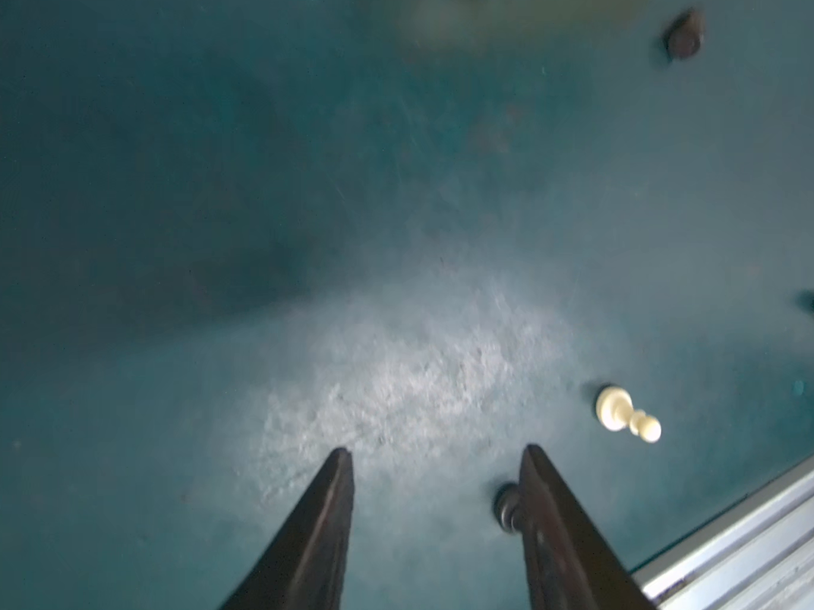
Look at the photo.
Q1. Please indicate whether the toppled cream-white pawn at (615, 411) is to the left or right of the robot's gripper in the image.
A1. right

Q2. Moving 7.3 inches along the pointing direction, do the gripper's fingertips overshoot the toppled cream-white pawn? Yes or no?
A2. yes

